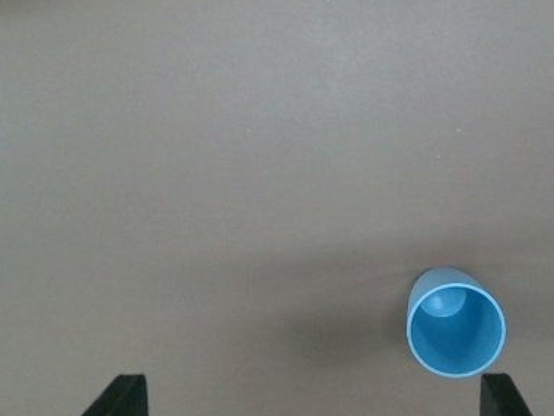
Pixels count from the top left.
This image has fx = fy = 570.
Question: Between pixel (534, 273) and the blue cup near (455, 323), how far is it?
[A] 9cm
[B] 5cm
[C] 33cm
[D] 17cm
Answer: [A]

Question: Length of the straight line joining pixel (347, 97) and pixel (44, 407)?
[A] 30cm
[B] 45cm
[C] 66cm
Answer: [B]

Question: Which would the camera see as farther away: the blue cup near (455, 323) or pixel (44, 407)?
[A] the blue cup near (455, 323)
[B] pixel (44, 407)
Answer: [B]

